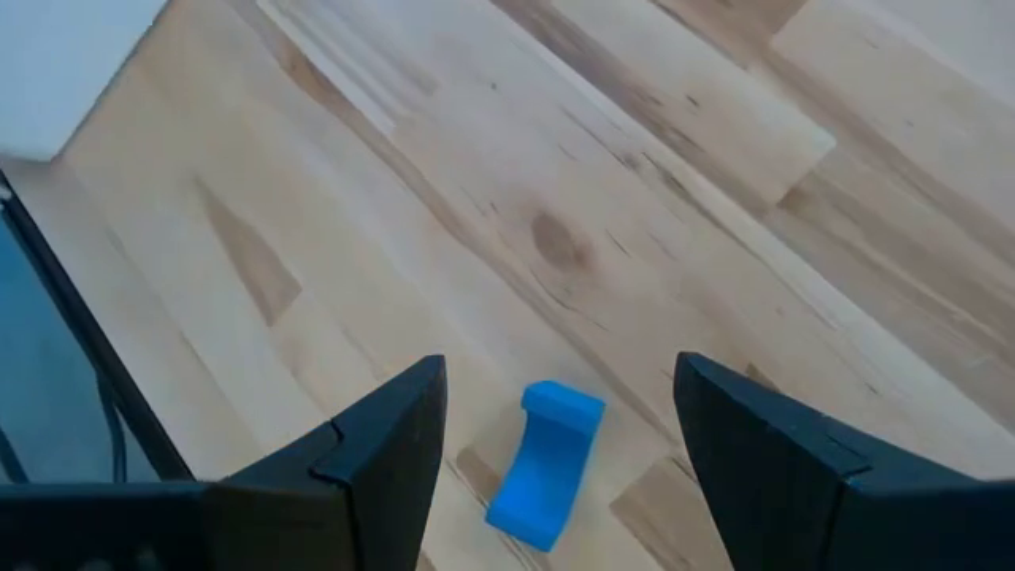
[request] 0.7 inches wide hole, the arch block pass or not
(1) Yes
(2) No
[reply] 2
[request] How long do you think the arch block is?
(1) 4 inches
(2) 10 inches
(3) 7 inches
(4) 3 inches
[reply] 4
